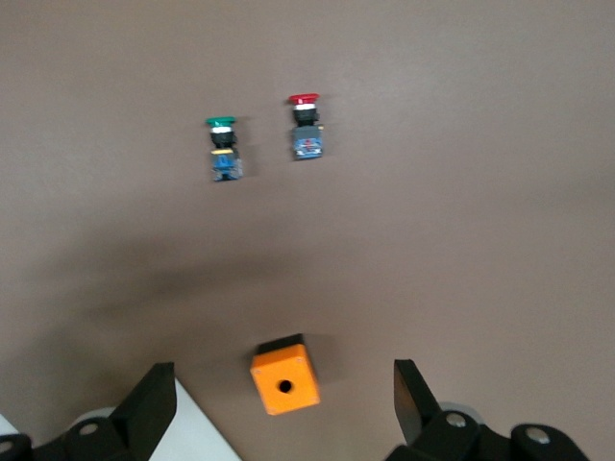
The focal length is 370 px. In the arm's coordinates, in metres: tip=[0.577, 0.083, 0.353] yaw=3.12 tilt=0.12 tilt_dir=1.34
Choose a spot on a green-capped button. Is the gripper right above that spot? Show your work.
Green-capped button: at (223, 143)
Spot straight below the gripper: (305, 215)
Error right in the picture: about -0.101 m
Error up in the picture: about 0.097 m
Picture right, in the arm's axes = (cos(yaw), sin(yaw)) = (cos(3.12), sin(3.12)) = (-1.000, 0.022)
Picture up, in the arm's axes = (-sin(yaw), cos(yaw)) = (-0.022, -1.000)
Move = error right * picture right + error up * picture up = -0.101 * (-1.000, 0.022) + 0.097 * (-0.022, -1.000) = (0.099, -0.099) m
New position = tip + move = (0.577, 0.083) + (0.099, -0.099) = (0.676, -0.016) m
Distance to move = sqrt(0.099^2 + (-0.099)^2) = 0.140 m
Lined up (within 0.02 m)? 0.140 >= 0.02, so no
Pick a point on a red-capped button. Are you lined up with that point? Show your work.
Red-capped button: at (307, 120)
Spot straight below the gripper: (305, 215)
Error right in the picture: about 0.003 m
Error up in the picture: about 0.124 m
Picture right, in the arm's axes = (cos(yaw), sin(yaw)) = (cos(3.12), sin(3.12)) = (-1.000, 0.022)
Picture up, in the arm's axes = (-sin(yaw), cos(yaw)) = (-0.022, -1.000)
Move = error right * picture right + error up * picture up = 0.003 * (-1.000, 0.022) + 0.124 * (-0.022, -1.000) = (-0.006, -0.124) m
New position = tip + move = (0.577, 0.083) + (-0.006, -0.124) = (0.571, -0.041) m
Distance to move = sqrt((-0.006)^2 + (-0.124)^2) = 0.124 m
Lined up (within 0.02 m)? 0.124 >= 0.02, so no
